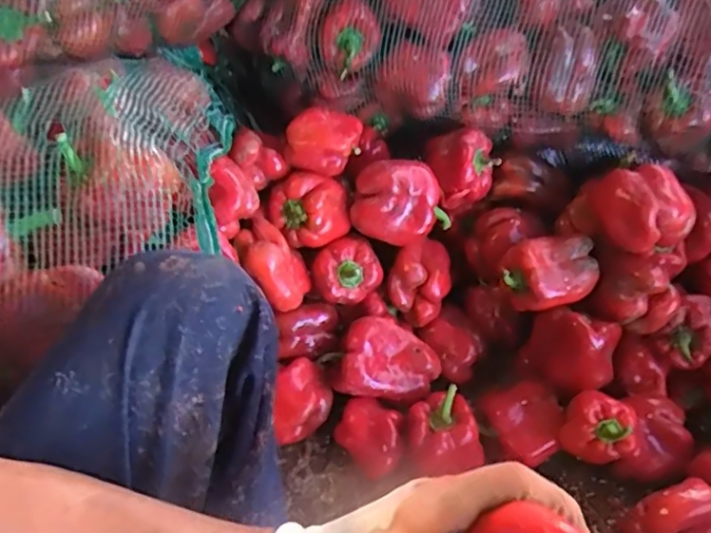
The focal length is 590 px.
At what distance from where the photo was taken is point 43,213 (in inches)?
20.39

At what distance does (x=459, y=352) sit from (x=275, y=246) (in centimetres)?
26.8

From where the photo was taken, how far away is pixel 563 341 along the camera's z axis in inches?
26.85

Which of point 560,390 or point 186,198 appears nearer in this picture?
point 186,198

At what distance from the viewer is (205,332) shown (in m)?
0.369

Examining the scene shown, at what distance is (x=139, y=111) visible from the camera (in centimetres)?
61.1

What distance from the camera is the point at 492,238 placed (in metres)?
0.763

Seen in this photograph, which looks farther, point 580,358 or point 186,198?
point 580,358

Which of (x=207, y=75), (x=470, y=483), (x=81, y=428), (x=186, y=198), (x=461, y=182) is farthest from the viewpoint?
(x=207, y=75)

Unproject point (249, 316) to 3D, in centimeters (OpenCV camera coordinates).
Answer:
(-6.9, 3.3, 38.7)

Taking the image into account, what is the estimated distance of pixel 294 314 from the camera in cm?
74.7

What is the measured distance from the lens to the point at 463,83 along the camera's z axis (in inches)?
30.92

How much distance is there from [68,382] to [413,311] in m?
0.471

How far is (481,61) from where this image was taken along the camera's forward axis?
77.7 centimetres

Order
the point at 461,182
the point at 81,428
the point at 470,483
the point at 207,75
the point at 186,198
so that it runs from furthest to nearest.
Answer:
the point at 207,75 > the point at 461,182 > the point at 186,198 > the point at 81,428 > the point at 470,483

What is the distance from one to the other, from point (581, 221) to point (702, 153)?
0.636 ft

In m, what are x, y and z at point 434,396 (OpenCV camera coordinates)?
(0.093, 0.152, 0.694)

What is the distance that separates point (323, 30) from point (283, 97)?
4.91 inches

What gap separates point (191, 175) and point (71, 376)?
0.296 m

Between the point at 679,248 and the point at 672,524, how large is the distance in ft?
1.104

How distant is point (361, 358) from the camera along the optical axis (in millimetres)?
703

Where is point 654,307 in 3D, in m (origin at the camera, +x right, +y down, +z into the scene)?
(0.347, 0.047, 0.688)

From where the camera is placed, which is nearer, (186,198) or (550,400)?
(186,198)
